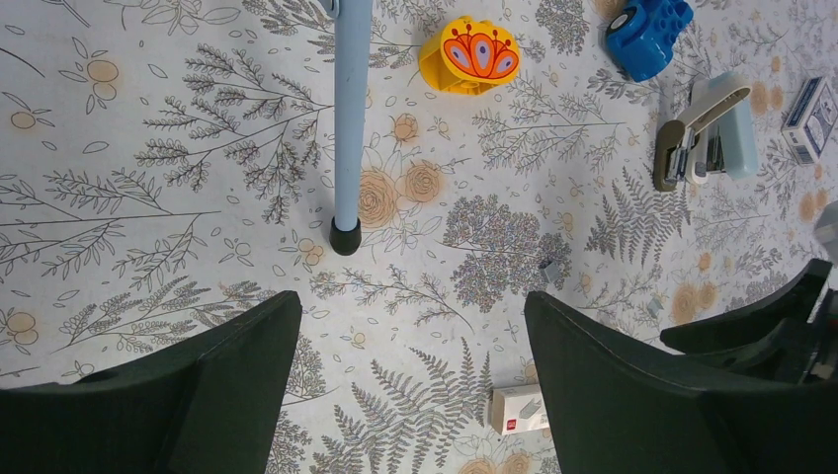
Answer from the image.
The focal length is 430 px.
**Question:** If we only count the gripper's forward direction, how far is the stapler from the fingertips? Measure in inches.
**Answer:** 10.1 inches

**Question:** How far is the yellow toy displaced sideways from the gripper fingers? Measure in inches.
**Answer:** 1.3 inches to the right

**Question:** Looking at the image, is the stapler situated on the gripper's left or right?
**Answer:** right

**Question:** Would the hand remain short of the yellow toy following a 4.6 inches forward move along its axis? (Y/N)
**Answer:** Y

